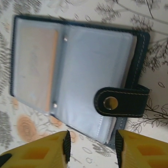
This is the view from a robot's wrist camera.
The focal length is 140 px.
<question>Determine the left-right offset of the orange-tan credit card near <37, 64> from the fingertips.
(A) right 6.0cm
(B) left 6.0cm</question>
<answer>(B) left 6.0cm</answer>
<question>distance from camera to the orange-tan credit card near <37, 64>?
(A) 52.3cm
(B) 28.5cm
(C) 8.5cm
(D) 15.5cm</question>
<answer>(D) 15.5cm</answer>
